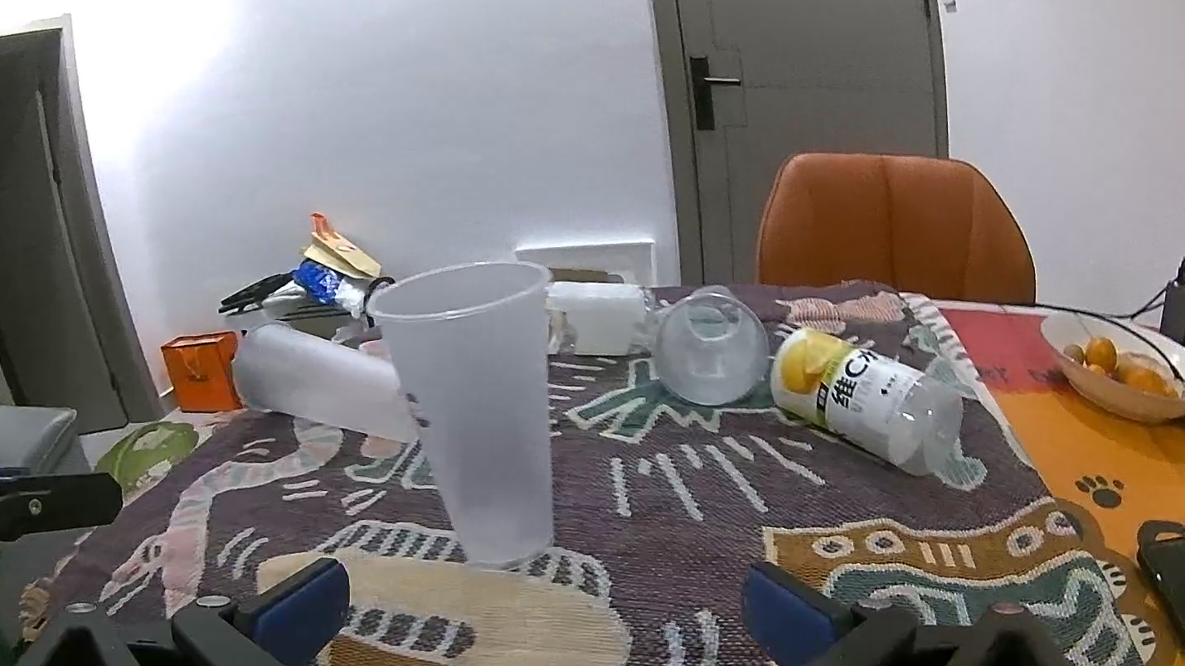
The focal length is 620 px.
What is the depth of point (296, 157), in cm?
197.7
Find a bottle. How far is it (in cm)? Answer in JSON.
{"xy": [878, 402], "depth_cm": 32.7}
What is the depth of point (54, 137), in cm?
192.1
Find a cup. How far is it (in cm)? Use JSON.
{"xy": [463, 331], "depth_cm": 24.9}
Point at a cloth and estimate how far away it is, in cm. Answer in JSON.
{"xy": [620, 630], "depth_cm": 27.0}
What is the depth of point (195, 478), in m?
0.452
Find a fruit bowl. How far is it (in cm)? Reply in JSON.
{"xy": [1062, 331], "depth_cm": 42.8}
